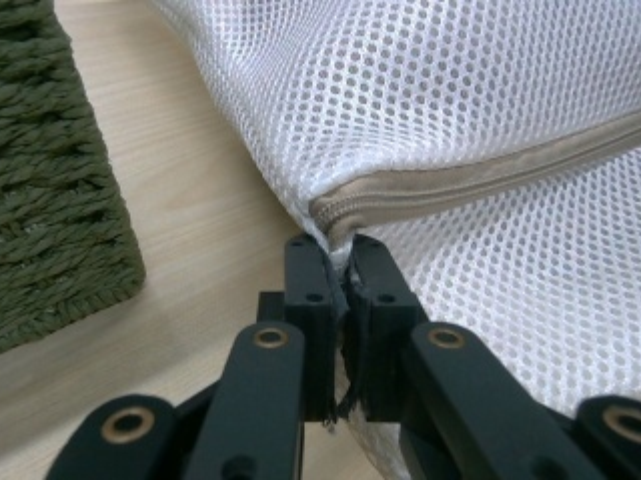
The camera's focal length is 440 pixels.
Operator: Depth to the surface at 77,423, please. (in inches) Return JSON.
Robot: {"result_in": 5.1}
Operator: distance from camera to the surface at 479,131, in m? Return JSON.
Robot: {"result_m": 0.146}
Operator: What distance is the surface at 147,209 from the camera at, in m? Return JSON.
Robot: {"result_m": 0.194}
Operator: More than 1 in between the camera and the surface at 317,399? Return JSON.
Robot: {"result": true}
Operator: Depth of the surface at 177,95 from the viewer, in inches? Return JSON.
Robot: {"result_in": 10.5}
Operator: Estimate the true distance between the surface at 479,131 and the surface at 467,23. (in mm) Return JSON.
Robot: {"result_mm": 36}
